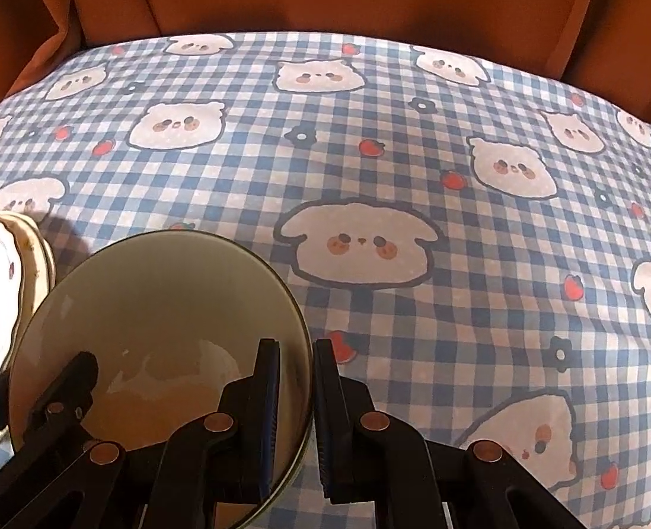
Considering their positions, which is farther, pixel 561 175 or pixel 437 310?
pixel 561 175

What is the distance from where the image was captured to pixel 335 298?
0.24 m

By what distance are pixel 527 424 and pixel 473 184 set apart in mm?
203

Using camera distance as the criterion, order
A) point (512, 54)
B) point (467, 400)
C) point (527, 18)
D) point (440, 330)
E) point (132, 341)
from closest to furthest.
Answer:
point (132, 341)
point (467, 400)
point (440, 330)
point (527, 18)
point (512, 54)

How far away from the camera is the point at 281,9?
39.4 centimetres

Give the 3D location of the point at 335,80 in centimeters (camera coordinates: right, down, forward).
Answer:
(1.5, -20.2, 36.8)

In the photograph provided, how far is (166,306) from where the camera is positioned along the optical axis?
142 mm

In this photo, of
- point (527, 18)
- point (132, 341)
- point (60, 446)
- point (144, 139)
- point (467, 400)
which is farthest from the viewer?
point (527, 18)

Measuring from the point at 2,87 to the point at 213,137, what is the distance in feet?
1.67

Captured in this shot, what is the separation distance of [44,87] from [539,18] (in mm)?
696

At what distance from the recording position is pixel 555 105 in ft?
1.29

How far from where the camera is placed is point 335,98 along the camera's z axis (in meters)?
0.35

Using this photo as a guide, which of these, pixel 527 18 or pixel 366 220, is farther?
pixel 527 18

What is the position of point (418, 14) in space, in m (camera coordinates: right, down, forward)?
(0.129, -0.323, 0.385)

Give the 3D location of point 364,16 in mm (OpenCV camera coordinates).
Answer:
(58, -323, 397)

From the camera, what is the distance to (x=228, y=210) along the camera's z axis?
0.27 metres

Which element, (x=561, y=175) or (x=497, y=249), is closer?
(x=497, y=249)

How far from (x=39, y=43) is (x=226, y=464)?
0.74m

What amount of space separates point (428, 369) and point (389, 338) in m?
0.03

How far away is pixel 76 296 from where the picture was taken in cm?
12.8

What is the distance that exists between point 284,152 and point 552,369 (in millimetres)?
277

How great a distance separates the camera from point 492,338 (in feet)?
0.76

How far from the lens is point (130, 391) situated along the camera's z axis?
0.452 ft
